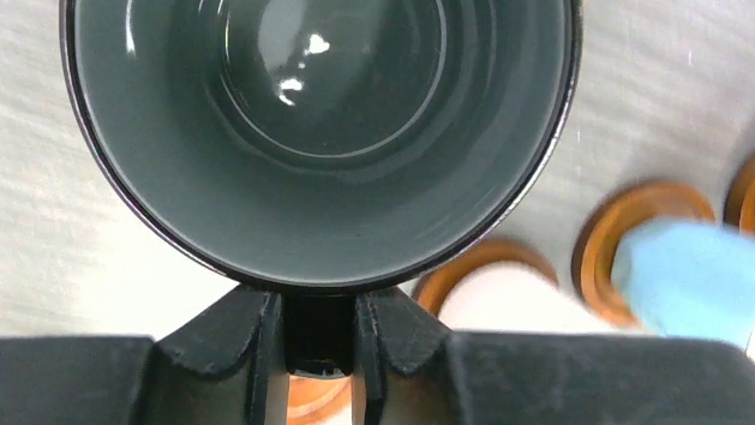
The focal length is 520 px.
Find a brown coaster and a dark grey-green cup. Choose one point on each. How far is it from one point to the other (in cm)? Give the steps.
Brown coaster: at (657, 198), depth ≈ 35.1 cm
Dark grey-green cup: at (321, 48), depth ≈ 12.5 cm
Difference in the image plane ≈ 23.0 cm
Depth difference = 35.1 − 12.5 = 22.6 cm
Straight-line distance = √(difference in the image plane² + depth difference²) = √(23.0² + 22.6²) = 32.2 cm
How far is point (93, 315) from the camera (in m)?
0.308
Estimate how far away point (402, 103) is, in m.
0.123
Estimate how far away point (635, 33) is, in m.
0.323
